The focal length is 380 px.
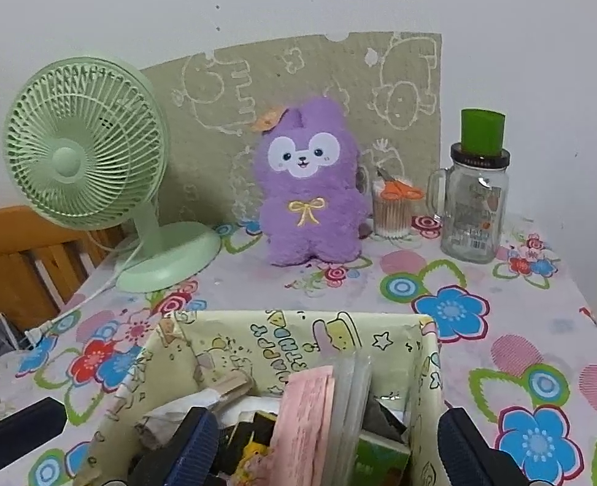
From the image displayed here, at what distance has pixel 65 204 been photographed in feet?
1.243

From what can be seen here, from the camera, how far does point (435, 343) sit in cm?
20.9

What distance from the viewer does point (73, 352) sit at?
39.2 centimetres

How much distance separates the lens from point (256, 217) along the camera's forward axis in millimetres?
621

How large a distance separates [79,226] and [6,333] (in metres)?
0.677

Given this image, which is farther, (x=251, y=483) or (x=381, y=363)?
(x=381, y=363)

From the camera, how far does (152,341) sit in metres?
0.245

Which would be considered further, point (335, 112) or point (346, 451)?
point (335, 112)

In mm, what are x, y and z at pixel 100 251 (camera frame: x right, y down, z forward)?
(-369, 1, 637)

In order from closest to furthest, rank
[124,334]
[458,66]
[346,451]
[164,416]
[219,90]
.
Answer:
[346,451], [164,416], [124,334], [458,66], [219,90]

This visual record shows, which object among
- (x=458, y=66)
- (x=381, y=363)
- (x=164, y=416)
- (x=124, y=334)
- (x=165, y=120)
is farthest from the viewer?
(x=458, y=66)

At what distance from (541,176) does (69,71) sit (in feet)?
2.095

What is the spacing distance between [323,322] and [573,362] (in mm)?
254

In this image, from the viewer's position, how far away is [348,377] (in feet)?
0.627

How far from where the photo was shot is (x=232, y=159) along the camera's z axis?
1.882 ft

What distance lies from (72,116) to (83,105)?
0.053ft

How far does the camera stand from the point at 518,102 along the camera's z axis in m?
0.455

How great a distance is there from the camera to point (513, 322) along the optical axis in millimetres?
338

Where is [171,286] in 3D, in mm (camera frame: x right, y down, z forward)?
(-171, 54, 486)

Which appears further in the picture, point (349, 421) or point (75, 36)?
point (75, 36)

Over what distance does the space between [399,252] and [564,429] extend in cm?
29.9

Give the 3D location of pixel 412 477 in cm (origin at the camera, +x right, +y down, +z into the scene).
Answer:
(6.1, 12.3, 16.7)

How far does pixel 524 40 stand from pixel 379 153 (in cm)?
28.3
